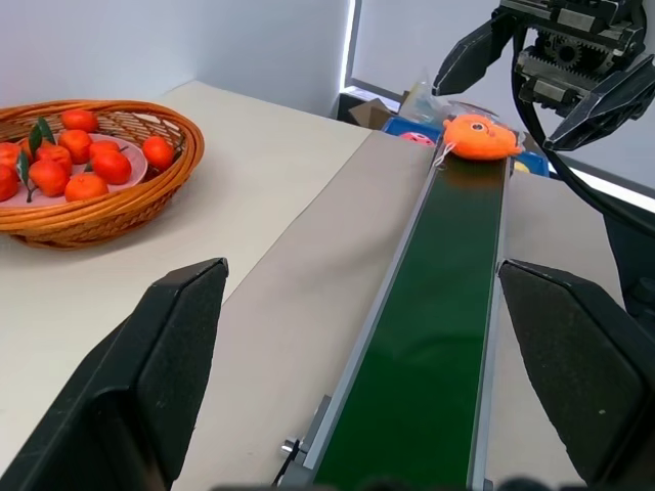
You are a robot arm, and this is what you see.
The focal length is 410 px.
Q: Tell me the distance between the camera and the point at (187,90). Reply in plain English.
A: Somewhere near 75.3 centimeters.
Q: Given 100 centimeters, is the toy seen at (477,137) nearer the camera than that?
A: yes
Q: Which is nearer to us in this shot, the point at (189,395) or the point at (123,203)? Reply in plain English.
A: the point at (189,395)
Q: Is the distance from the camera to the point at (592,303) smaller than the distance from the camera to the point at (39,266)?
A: yes
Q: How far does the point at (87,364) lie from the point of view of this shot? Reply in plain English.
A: It's roughly 6.2 centimeters from the lens.
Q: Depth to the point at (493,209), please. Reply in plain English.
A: Roughly 42.4 centimeters from the viewpoint.
